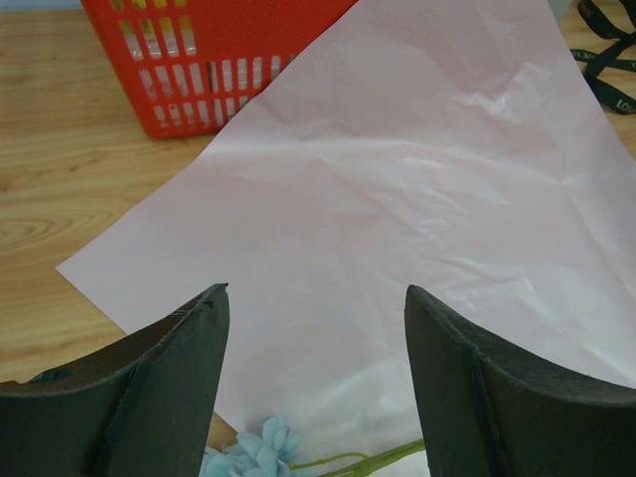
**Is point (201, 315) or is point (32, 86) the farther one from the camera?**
Farther: point (32, 86)

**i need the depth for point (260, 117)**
It's 46.3cm away.

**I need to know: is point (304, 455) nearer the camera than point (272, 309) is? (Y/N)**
Y

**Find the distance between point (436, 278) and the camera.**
Depth: 43.5cm.

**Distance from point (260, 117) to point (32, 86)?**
27.0cm or so.

